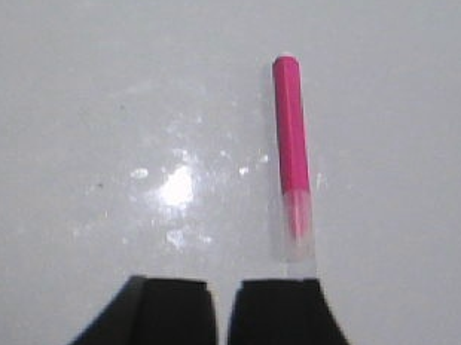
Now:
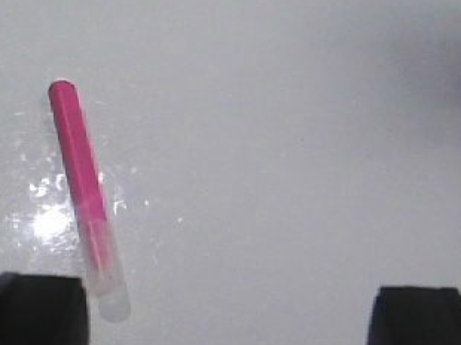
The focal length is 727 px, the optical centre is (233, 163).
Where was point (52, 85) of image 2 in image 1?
[279, 59]
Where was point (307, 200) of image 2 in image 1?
out of view
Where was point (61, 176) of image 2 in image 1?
[272, 142]
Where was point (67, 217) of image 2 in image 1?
[271, 183]
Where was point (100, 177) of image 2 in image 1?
[308, 152]
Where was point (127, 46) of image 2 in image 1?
[351, 36]
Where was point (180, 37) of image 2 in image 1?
[405, 37]
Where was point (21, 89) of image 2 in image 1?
[246, 57]
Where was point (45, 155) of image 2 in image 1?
[260, 119]
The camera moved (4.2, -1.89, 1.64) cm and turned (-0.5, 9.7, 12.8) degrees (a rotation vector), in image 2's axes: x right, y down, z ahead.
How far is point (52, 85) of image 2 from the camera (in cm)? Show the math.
In image 1: (279, 59)
Lens distortion: small
Without the rotation = (279, 59) rotated by (0.5, -9.7, -12.8) degrees = (131, 58)
Parallax in x = 131 - 52 = 79 px
Pixels from centre = 131 - 233 = -102 px
Depth = (focal length × move right - pixels from centre × move ahead) / parallax = (727 × 4.2 - (-102) × 1.64) / 79 = (3053.4 - (-167.28)) / 79 = 3220.68 / 79 = 40.8 cm
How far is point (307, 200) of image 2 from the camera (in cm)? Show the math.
In image 1: out of view, so can't triangulate
Estimated depth ≈ 38.9 cm
